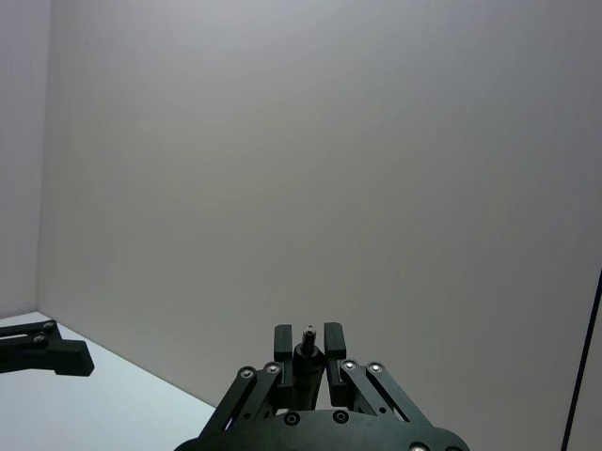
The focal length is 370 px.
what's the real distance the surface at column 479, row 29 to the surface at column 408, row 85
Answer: 8.4 centimetres
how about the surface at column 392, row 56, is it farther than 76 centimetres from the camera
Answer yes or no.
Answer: no
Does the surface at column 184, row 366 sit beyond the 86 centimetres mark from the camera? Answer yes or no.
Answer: no
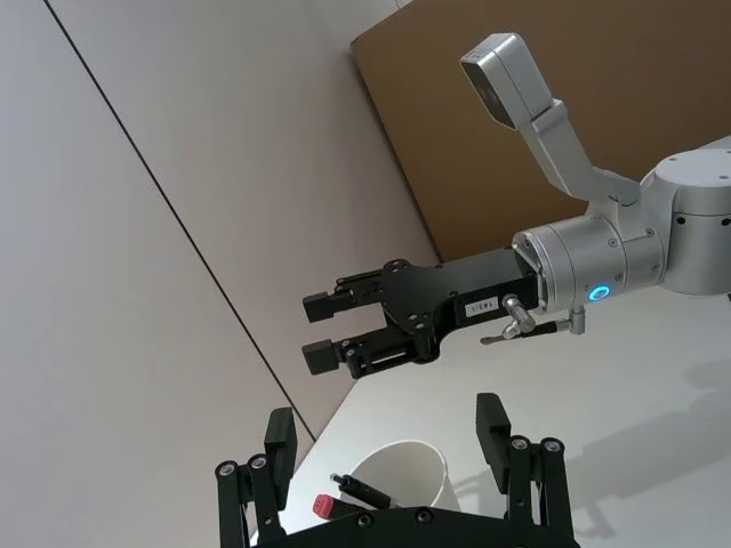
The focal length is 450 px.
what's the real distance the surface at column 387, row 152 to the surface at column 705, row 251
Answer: 80.9 centimetres
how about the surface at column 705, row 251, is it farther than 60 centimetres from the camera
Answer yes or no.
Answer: no
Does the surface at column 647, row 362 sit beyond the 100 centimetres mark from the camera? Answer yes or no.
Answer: no
